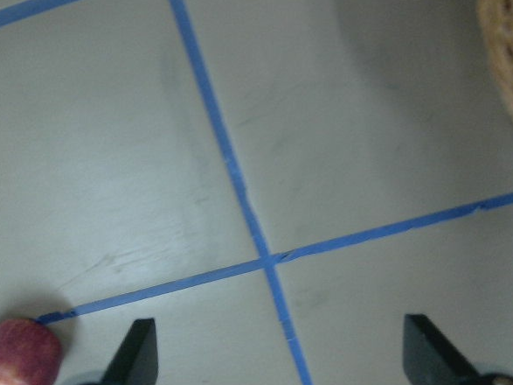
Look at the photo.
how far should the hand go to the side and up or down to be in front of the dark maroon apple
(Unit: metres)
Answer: left: 0.195 and down: 0.100
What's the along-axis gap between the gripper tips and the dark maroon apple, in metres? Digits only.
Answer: 0.149
